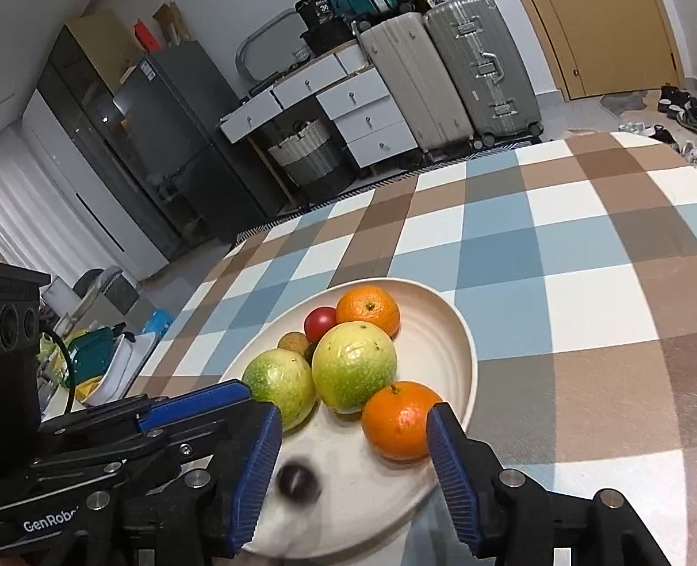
In terms of distance to the camera, which is greater: the point at [614, 101] or the point at [383, 299]? The point at [614, 101]
Range to the point at [260, 338]? (Unit: mm) Roughly 280 millimetres
I'd like the distance from the camera to the point at [626, 387]. (Unit: mm) Roughly 128 millimetres
Judging by depth only, is the point at [643, 203] nearer to the viewer than the point at [460, 49]? Yes
How far off is the point at [173, 91] from whoever took this picture? (Unit: mm) Roughly 1709 millimetres
